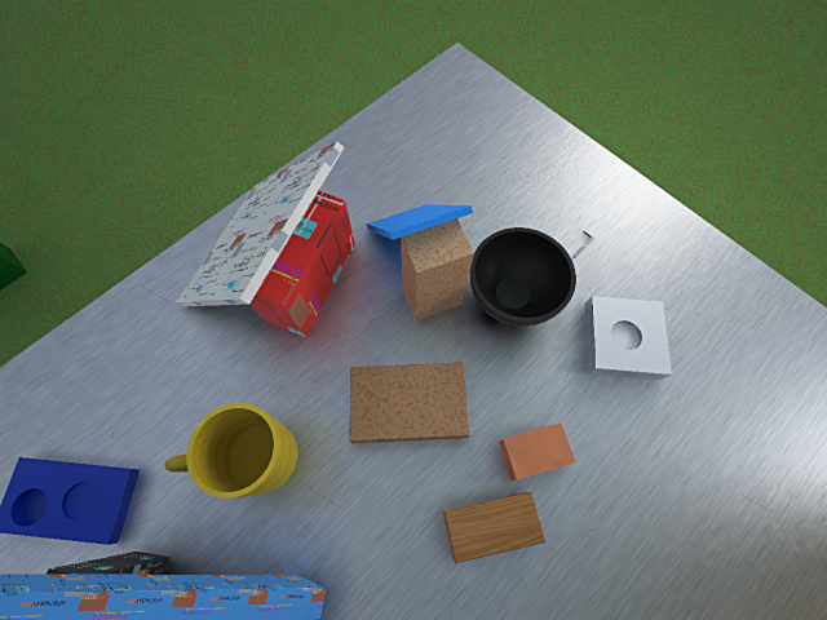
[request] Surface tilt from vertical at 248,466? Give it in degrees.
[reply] 90°.
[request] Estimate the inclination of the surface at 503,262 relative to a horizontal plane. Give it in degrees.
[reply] 46°.
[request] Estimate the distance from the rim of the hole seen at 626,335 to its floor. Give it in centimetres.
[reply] 0.6 centimetres.
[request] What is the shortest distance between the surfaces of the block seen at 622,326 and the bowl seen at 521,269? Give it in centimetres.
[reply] 3.2 centimetres.
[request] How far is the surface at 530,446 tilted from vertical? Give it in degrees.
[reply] 90°.
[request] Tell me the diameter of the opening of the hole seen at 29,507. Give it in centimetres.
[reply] 3.2 centimetres.
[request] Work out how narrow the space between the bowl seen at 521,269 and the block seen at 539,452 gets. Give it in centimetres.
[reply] 9.6 centimetres.
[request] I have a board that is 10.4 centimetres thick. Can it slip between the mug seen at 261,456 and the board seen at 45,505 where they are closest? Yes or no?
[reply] No.
